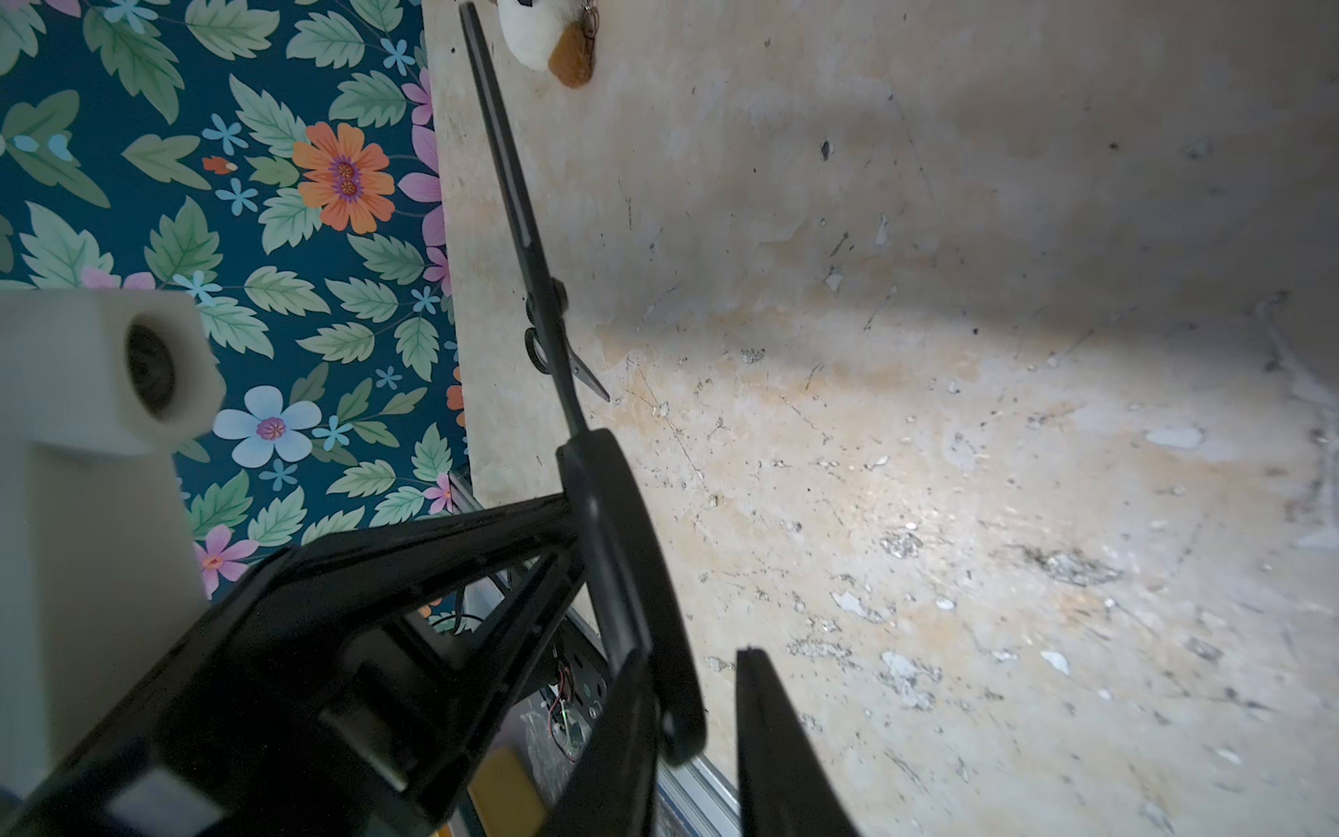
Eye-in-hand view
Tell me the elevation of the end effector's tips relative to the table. around 119mm
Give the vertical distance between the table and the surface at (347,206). around 73mm
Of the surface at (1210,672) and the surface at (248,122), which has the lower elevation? the surface at (1210,672)
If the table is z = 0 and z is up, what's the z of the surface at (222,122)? around 158mm
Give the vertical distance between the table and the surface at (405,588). around 156mm
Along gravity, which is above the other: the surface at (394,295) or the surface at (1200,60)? the surface at (394,295)
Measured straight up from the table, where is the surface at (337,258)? around 91mm
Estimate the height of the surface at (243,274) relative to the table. around 168mm
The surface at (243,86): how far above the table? around 138mm
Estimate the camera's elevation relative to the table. around 173mm
